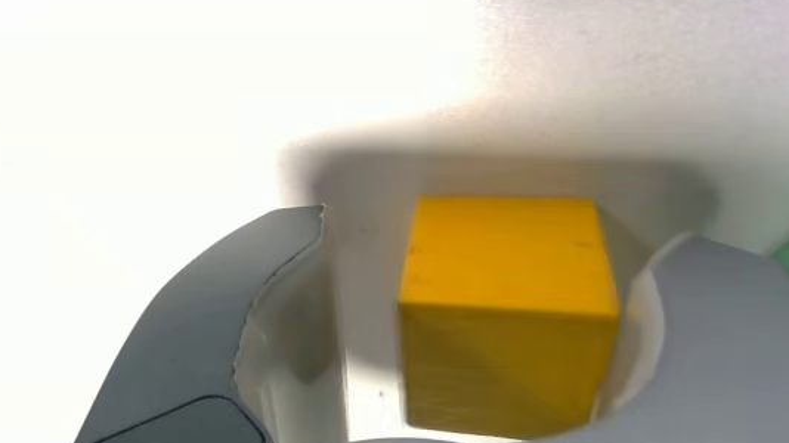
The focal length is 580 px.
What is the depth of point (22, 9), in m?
0.134
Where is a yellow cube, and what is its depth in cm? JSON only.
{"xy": [507, 301], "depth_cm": 10.2}
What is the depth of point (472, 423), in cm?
11.9
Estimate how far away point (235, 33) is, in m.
0.126
